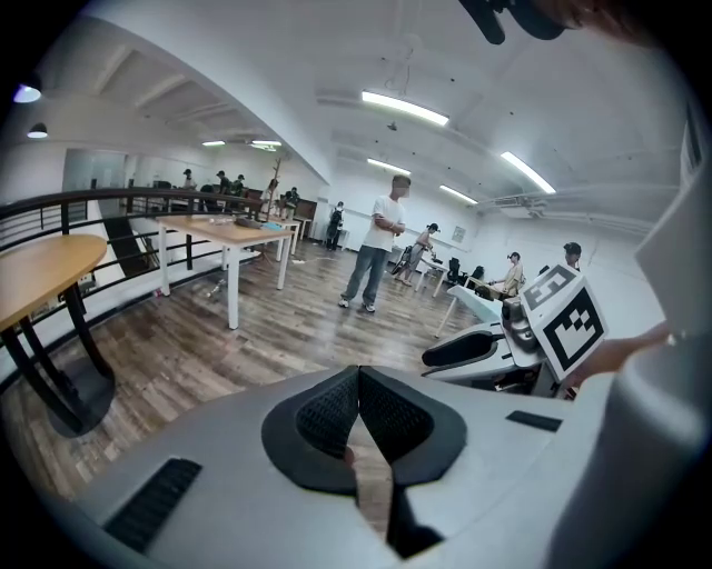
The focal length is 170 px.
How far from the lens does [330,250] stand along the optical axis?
17.076ft

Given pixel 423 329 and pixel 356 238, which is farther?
pixel 356 238

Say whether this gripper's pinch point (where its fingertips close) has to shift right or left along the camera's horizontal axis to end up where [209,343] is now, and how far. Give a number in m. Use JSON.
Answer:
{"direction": "left", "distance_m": 1.084}

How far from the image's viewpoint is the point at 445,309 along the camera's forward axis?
3.37 meters

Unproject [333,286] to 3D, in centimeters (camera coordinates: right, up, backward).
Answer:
(-39.7, -4.4, -270.7)

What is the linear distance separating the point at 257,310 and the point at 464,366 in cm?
177.2

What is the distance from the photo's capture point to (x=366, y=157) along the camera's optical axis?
15.548 ft

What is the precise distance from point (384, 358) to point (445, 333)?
136.5 cm

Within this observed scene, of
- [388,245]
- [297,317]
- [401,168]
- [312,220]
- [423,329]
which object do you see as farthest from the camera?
[312,220]

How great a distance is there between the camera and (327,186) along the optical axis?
5.23 meters

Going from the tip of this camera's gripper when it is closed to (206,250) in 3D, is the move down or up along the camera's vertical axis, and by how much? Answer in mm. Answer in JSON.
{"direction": "up", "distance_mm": 494}

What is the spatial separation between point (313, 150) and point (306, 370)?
437.3 cm

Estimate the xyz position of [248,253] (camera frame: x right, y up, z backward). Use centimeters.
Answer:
(-189.4, 51.5, -260.9)

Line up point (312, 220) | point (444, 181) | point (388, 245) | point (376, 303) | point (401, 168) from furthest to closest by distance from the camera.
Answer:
point (312, 220) → point (444, 181) → point (401, 168) → point (376, 303) → point (388, 245)

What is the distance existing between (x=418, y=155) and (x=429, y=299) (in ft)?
12.56

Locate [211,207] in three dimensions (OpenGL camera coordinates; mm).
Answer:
(-3082, 1619, -2723)

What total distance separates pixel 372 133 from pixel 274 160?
3581 millimetres

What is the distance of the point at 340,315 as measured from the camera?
6.475ft

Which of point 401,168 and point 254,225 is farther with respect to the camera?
point 401,168

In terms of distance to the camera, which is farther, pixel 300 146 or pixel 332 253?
pixel 332 253

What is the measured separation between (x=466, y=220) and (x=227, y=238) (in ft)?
22.31

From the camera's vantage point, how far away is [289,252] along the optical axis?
369.7 cm

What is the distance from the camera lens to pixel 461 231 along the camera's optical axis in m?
5.43

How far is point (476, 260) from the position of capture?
17.033 feet

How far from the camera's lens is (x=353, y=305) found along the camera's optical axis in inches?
90.76

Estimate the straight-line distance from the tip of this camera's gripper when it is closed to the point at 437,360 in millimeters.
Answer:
155

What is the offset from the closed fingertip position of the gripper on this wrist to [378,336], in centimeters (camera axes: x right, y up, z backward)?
(22.4, -52.8, -168.5)
